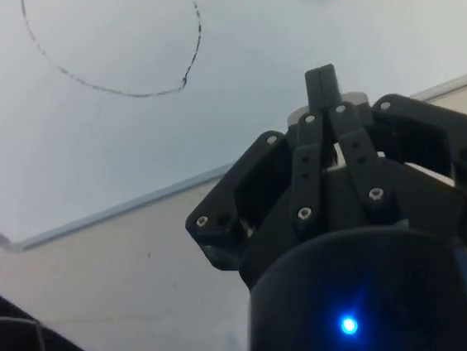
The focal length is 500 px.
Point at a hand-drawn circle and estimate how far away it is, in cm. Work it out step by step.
Position in the image: (108, 29)
Endpoints: (29, 24), (197, 24)
Size in the image = 197 - 29 = 168 px
Real size ≈ 13.2 cm
Depth = focal length × real size / size in the image = 500 × 13.2 / 168 = 39.3 cm
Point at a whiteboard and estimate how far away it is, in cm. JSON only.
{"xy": [99, 161], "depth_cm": 51.1}
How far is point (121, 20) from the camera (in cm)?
40.2
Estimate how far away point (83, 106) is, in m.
0.461
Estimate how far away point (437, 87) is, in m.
0.473
